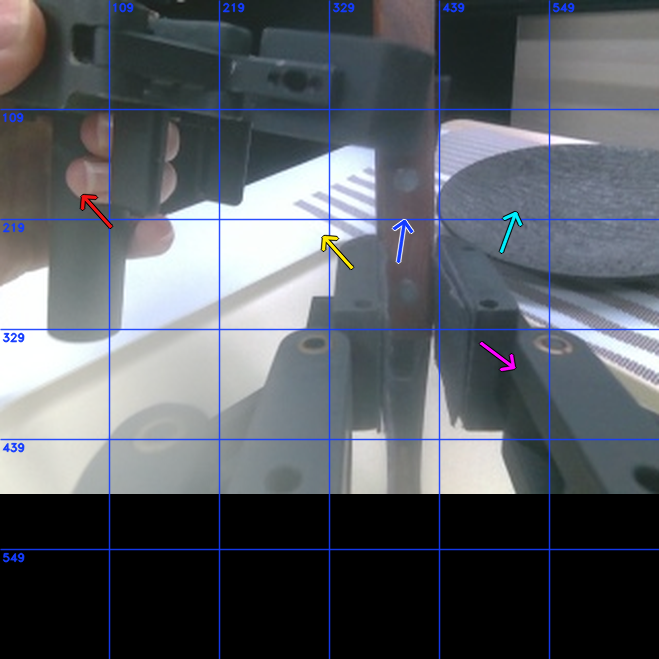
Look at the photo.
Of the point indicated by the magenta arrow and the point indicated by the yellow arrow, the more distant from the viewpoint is the point indicated by the yellow arrow.
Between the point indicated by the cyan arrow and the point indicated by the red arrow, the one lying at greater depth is the point indicated by the cyan arrow.
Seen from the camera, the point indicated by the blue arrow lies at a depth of 3.3in.
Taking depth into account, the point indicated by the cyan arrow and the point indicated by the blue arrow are 11.2in apart.
